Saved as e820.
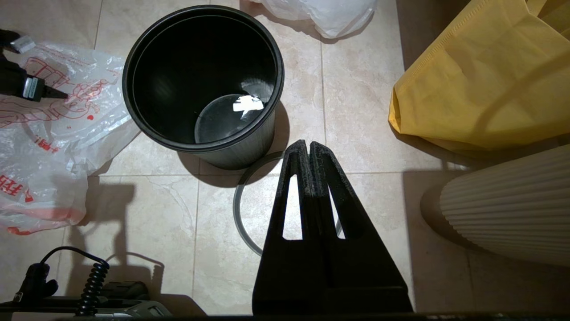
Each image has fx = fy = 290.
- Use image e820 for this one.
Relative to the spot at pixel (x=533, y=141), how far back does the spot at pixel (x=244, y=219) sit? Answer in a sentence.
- The spot at pixel (x=244, y=219) sits 0.178 meters further back.
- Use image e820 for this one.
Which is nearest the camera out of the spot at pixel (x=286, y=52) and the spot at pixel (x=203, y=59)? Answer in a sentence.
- The closer one is the spot at pixel (x=203, y=59).
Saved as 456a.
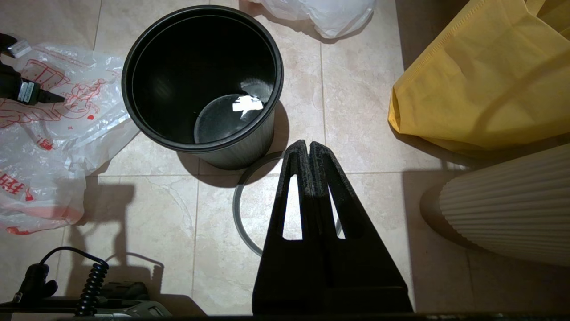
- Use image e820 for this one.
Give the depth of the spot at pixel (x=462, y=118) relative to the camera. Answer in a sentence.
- I'd say 0.520 meters.
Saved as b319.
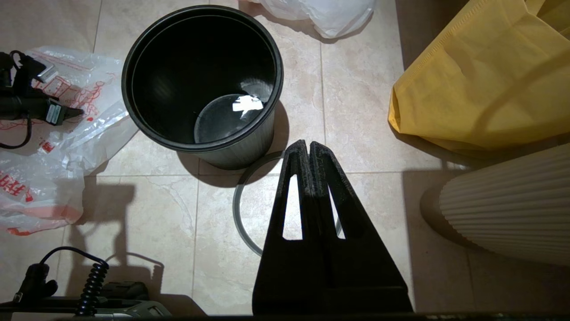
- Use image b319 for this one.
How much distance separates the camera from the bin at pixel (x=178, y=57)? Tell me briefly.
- 0.544 meters or so.
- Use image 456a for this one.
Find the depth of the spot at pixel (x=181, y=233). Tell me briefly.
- Estimated at 0.647 meters.
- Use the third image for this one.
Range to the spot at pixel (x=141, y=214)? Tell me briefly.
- 0.659 meters from the camera.
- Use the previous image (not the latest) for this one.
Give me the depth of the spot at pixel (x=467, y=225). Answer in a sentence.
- That's 0.502 meters.
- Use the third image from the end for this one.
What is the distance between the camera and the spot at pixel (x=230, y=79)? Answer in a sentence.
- It's about 0.660 meters away.
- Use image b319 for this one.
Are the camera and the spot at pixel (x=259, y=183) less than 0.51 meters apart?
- no
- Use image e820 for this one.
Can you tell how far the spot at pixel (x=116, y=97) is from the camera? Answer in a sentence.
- The spot at pixel (x=116, y=97) sits about 0.707 meters away.
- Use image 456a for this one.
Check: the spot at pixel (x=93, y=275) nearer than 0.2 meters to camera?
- no
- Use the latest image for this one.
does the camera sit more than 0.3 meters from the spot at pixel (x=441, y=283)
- yes
